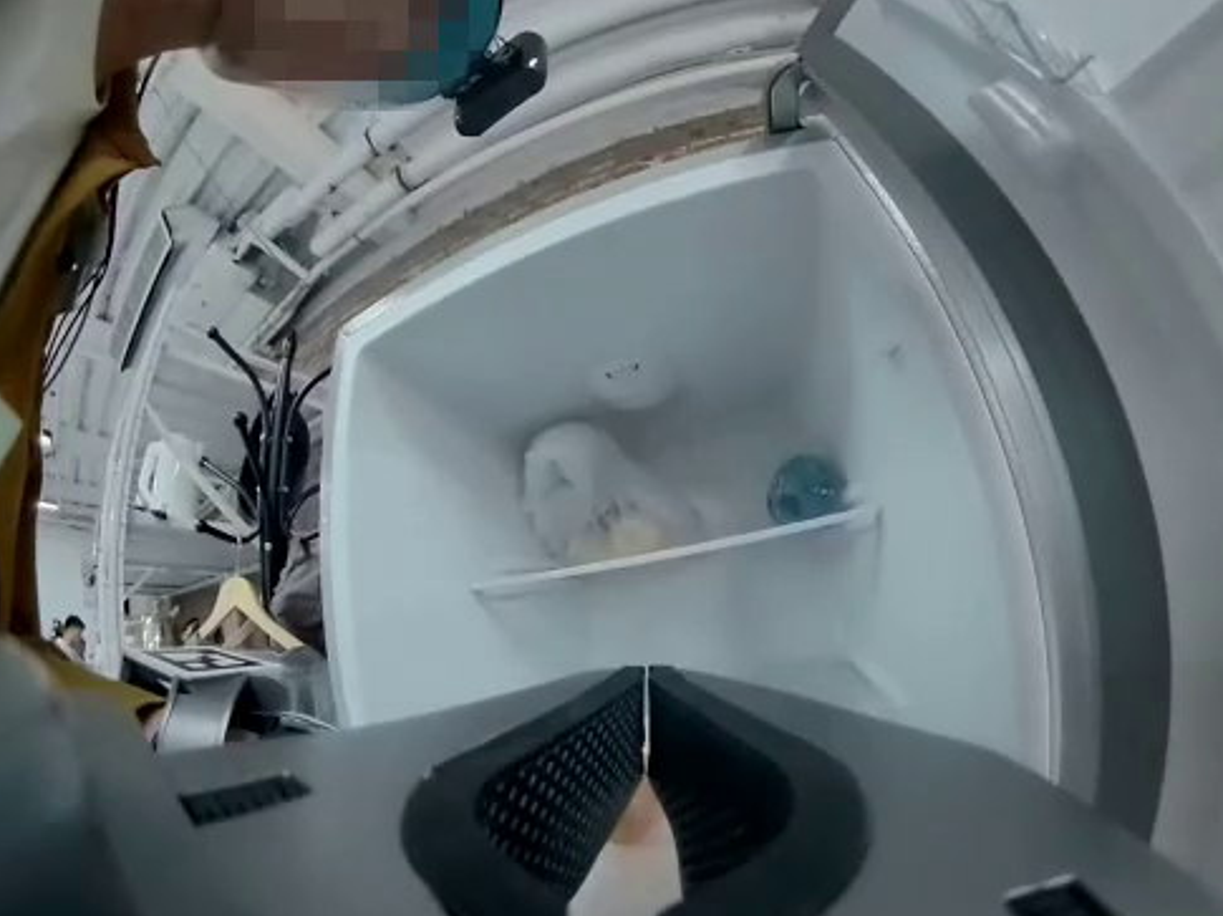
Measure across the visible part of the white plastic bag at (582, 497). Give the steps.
True size ≈ 21.0 cm
Opposite edges: (528, 452), (646, 551)
Size in pixels = √((646 − 528)² + (551 − 452)²) = 154 px
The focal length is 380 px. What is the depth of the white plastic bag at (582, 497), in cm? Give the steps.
Depth = focal length × true size ÷ size in pixels = 380 × 21.0 ÷ 154 = 51.8 cm
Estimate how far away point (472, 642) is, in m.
0.368
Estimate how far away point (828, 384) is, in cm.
34.3
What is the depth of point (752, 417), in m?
0.596
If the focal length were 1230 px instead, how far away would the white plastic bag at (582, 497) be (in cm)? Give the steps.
Depth = focal length × true size ÷ size in pixels = 1230 × 21.0 ÷ 154 = 167.7 cm
